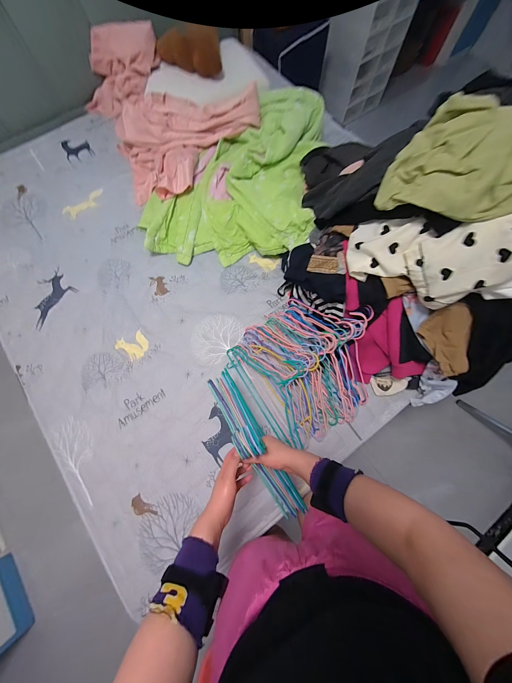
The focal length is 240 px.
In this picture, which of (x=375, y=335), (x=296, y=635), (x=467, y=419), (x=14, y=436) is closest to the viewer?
(x=296, y=635)

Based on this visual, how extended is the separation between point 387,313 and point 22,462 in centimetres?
196.0

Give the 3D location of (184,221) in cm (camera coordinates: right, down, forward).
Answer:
(-27.9, -46.6, 92.9)

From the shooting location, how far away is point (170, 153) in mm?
998

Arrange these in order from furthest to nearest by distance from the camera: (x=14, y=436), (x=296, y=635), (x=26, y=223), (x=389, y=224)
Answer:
(x=14, y=436) → (x=26, y=223) → (x=389, y=224) → (x=296, y=635)

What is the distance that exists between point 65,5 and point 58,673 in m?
2.87

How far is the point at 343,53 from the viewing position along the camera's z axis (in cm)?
160.9

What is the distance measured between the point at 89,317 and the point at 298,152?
41.88 inches

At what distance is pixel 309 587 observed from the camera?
0.37 m

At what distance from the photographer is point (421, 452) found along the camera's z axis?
1275 millimetres

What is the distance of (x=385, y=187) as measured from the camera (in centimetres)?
55.4

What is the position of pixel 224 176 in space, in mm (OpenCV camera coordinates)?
(-129, -672, 978)

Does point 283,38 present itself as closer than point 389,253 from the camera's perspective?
No

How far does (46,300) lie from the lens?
0.90 metres

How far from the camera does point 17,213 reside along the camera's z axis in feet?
3.25

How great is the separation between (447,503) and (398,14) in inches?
113.44

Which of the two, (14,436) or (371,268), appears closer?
(371,268)

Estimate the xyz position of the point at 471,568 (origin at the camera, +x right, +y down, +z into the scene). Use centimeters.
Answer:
(21.0, 22.1, 23.4)

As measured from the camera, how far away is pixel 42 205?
100.2 centimetres

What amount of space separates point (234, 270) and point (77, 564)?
1.77 meters

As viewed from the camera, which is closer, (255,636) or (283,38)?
(255,636)

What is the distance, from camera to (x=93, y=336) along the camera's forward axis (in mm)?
872

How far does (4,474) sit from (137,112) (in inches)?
72.61
